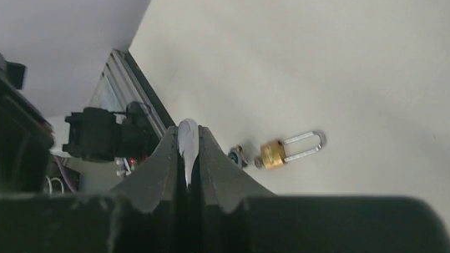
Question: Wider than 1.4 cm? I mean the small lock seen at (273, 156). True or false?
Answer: True

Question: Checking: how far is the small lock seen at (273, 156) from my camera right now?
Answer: ~37.9 cm

